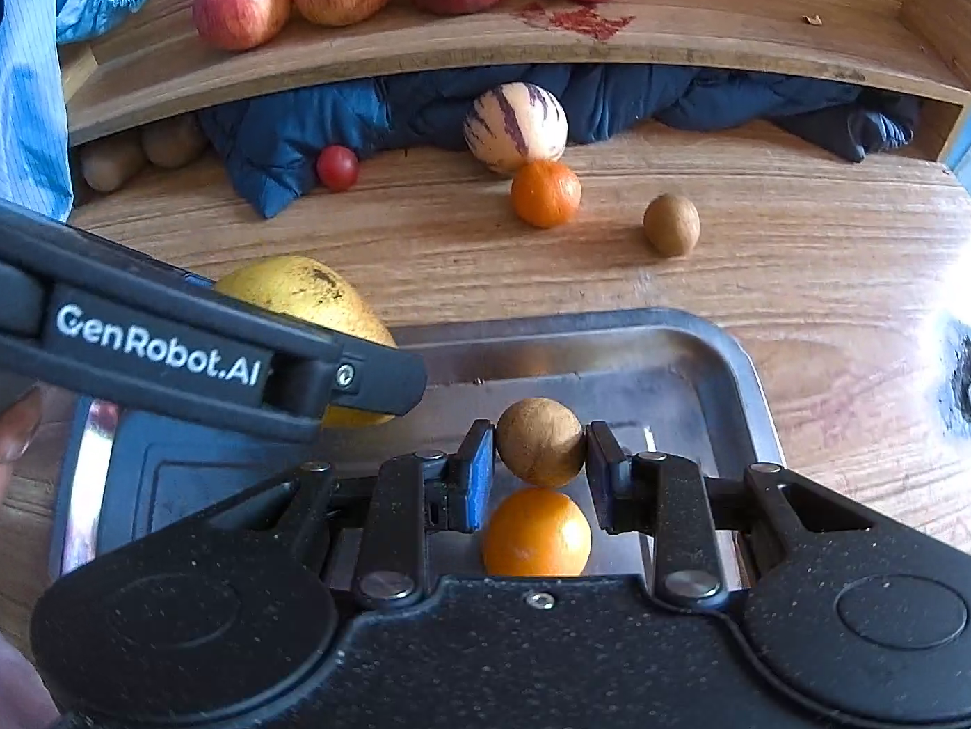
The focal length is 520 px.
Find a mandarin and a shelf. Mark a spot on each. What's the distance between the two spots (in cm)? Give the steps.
Mandarin: pixel (545, 193), depth ≈ 23.3 cm
Shelf: pixel (743, 32), depth ≈ 25.3 cm
Gap across the image ≈ 15.7 cm
Depth gap = 25.3 − 23.3 = 2.0 cm
Straight-line distance = √(gap across the image² + depth gap²) = √(15.7² + 2.0²) = 15.8 cm
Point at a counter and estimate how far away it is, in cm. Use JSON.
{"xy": [778, 248], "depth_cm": 24.3}
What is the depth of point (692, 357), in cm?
19.8
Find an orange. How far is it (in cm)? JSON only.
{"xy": [536, 533], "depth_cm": 14.0}
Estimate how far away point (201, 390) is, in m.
0.07
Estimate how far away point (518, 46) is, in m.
0.24
